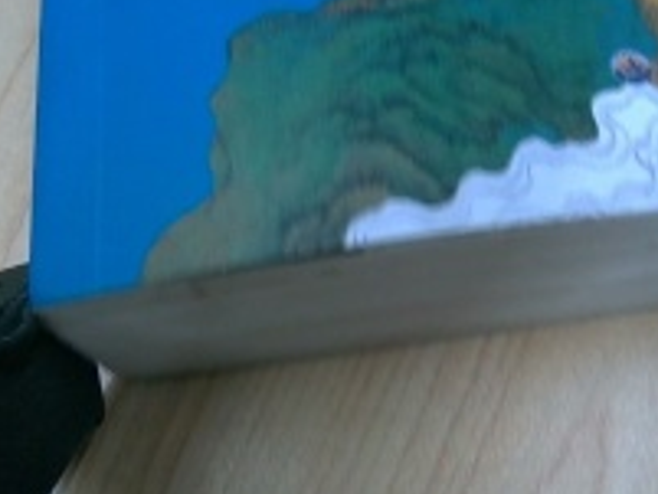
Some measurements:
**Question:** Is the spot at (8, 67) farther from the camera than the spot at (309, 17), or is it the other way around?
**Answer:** the spot at (8, 67)

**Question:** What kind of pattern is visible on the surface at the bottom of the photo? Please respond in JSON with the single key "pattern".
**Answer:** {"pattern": "wood grain"}

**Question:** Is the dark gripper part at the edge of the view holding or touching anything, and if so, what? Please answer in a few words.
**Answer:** Apparently touching a book's corner.

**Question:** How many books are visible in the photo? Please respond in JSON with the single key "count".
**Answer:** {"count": 1}

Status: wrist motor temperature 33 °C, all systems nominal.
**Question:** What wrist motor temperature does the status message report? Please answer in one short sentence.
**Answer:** The reported wrist motor temperature is 33 °C.

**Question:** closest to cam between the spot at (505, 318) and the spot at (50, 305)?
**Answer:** the spot at (50, 305)

